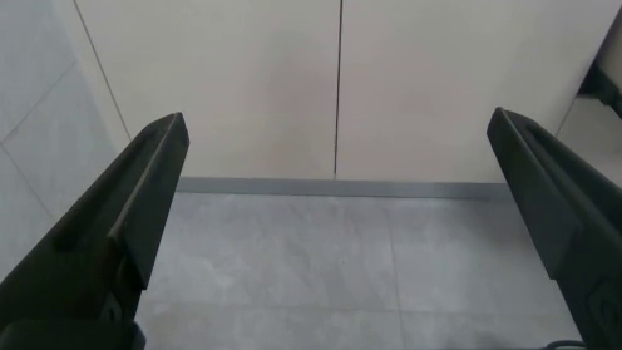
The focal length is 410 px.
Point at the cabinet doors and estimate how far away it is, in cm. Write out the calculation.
Location: (287, 50)
Opposite edges: (94, 45), (337, 45)
Apparent size = 337 - 94 = 243 px
Real size ≈ 39.2 cm
Distance = focal length · real size / apparent size = 410 · 39.2 / 243 = 66.1 cm
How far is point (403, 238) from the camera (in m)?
0.889
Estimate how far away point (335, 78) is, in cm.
68.6
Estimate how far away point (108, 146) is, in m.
0.777
